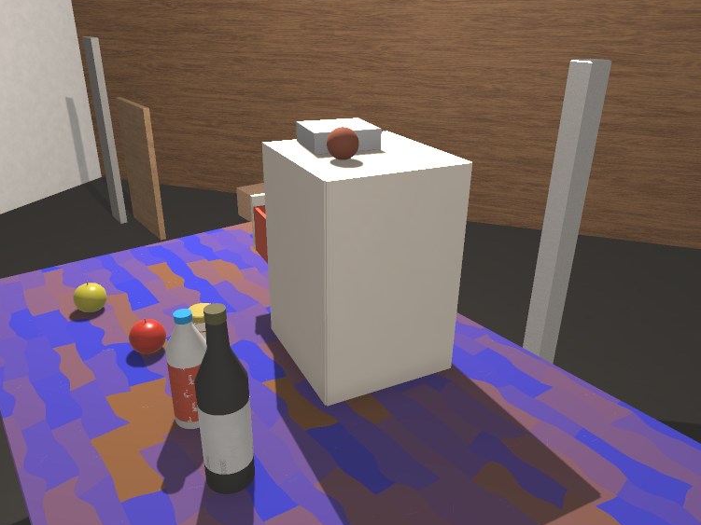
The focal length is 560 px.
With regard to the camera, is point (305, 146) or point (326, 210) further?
point (305, 146)

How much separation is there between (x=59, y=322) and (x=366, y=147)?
0.83 metres

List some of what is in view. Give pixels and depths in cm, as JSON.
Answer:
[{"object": "ball", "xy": [343, 143], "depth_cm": 94.2}, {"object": "bottle", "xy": [224, 409], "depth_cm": 78.0}, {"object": "box", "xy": [321, 130], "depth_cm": 102.0}]

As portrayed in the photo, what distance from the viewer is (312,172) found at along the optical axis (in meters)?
0.90

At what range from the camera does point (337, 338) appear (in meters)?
0.98

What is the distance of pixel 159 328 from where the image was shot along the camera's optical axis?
116.4 centimetres

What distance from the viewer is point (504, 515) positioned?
82.1 cm

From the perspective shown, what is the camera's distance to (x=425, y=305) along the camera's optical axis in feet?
3.45

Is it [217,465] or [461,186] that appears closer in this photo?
[217,465]

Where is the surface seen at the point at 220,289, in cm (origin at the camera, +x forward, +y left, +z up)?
(145.3, 34.0, -7.1)

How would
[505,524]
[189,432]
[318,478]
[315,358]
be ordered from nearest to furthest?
[505,524] < [318,478] < [189,432] < [315,358]

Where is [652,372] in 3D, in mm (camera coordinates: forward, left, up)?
(2485, -1339, -487)

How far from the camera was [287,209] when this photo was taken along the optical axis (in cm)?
103.1

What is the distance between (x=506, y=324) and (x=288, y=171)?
2.12 m

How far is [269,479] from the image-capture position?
87.3cm

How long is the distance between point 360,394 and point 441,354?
186 millimetres

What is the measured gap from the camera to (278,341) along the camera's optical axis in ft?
4.04

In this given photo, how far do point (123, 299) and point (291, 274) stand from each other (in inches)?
22.07
